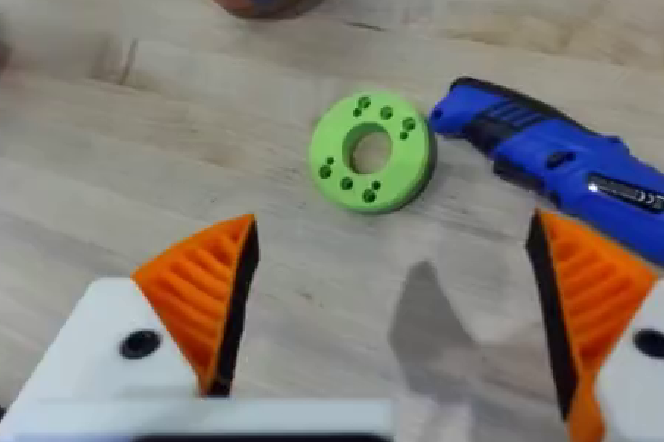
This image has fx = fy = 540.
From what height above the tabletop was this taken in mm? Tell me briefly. The lens's height over the tabletop is 368 millimetres.
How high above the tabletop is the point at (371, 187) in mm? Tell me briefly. Measured up from the tabletop, the point at (371, 187) is at 19 millimetres.
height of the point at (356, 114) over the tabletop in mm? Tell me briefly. Measured up from the tabletop, the point at (356, 114) is at 16 millimetres.
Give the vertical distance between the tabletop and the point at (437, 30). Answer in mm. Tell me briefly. Measured up from the tabletop, the point at (437, 30) is at 0 millimetres.
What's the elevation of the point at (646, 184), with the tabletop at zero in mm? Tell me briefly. The point at (646, 184) is 42 millimetres above the tabletop.
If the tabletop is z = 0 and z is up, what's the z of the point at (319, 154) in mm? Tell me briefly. Measured up from the tabletop, the point at (319, 154) is at 21 millimetres.
